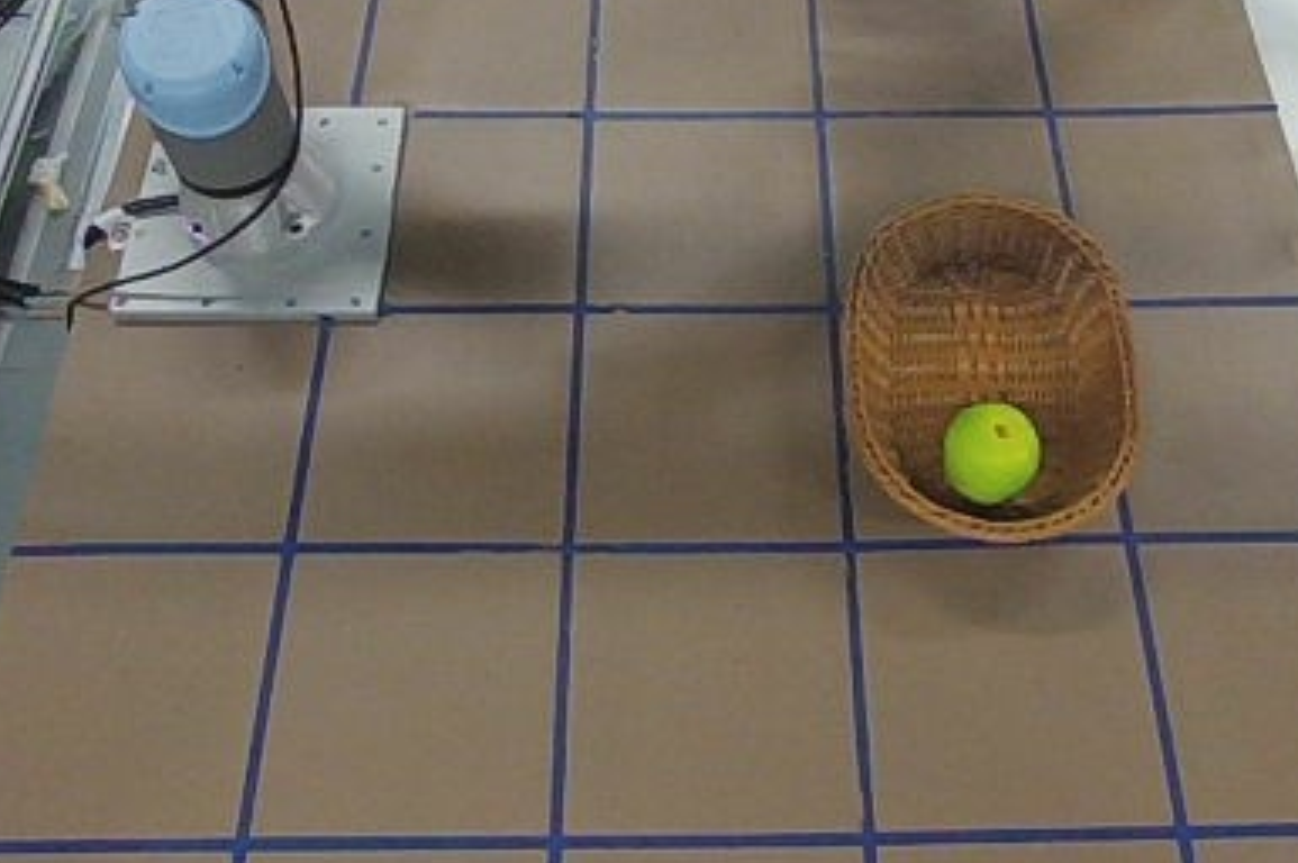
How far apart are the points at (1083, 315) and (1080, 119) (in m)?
0.27
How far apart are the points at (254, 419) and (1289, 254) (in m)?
0.99
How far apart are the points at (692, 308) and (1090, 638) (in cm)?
45.9
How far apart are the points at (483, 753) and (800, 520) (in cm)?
32.4
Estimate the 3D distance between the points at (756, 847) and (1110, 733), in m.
0.29
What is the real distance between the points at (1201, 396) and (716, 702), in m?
0.52
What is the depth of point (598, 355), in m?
1.16
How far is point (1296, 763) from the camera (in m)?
0.97
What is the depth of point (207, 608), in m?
1.04
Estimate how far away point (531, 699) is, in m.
1.00
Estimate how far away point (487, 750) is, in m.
0.98
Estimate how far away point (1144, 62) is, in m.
1.33
